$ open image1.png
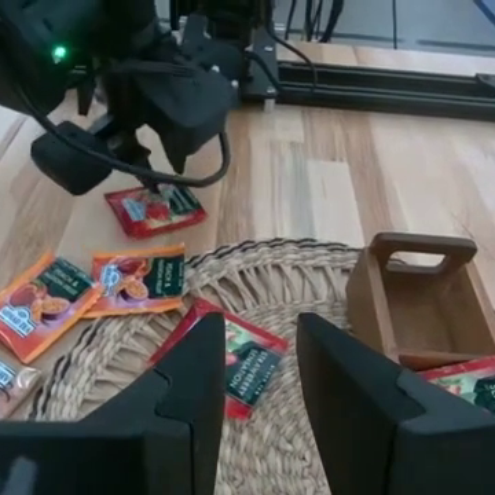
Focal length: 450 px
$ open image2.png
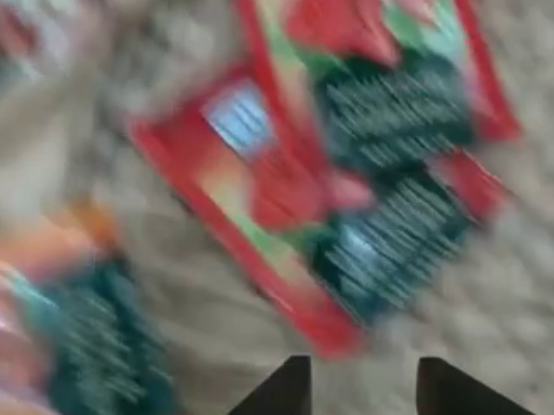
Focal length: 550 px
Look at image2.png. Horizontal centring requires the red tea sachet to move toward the left.
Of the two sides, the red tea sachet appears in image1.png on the left.
